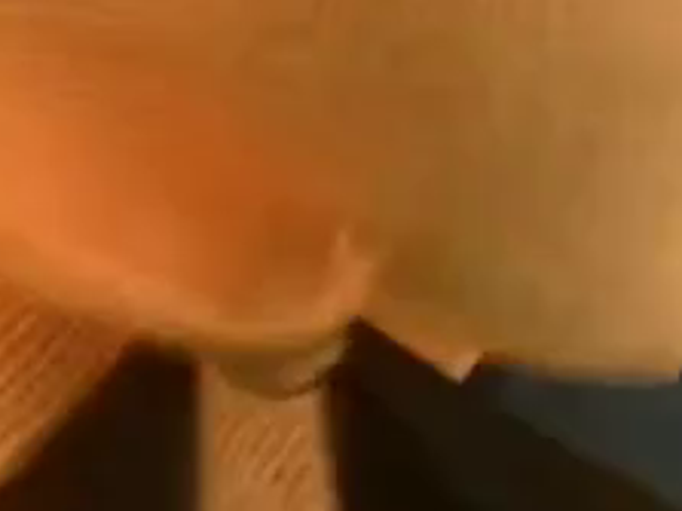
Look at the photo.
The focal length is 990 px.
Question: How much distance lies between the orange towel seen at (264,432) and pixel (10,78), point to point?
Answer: 4.9 cm

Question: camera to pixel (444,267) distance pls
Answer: 11.3 cm

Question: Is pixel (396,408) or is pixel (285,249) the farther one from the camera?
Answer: pixel (285,249)

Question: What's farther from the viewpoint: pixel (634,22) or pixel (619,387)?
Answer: pixel (619,387)

